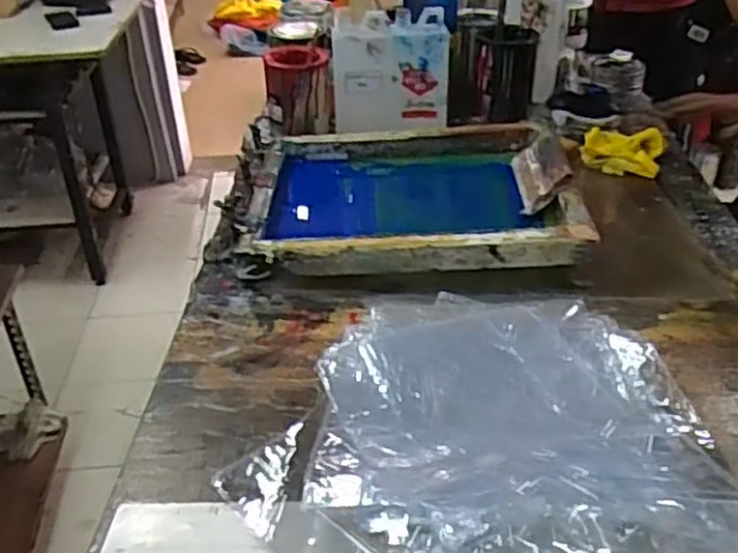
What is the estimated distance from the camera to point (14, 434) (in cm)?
182.9

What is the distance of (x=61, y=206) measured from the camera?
2.63 m

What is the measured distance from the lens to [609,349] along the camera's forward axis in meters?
0.79

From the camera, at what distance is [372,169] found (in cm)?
121.6

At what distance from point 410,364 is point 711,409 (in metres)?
0.31

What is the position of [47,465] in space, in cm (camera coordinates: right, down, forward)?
(-78.7, 46.3, 180.6)

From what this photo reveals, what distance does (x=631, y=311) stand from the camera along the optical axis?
910 millimetres

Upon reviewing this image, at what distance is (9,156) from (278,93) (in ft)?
5.79

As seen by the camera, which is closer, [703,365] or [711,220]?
[703,365]

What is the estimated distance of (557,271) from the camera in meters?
0.98

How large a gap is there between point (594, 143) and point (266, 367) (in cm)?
75.1

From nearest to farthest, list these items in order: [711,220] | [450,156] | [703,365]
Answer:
[703,365]
[711,220]
[450,156]

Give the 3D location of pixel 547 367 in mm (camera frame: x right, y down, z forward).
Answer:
(182, 93, 749)

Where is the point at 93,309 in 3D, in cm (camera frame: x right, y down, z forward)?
(-90.2, 10.9, 241.3)

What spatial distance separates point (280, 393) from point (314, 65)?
73.4 centimetres

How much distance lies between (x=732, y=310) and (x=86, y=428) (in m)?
1.61

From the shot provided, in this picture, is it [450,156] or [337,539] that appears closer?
[337,539]

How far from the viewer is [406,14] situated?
1248 millimetres

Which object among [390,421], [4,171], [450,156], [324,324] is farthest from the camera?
[4,171]

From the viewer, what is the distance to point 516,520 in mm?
541

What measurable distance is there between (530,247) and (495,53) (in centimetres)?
53.2

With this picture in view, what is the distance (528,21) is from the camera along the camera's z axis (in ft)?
4.55

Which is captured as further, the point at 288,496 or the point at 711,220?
the point at 711,220
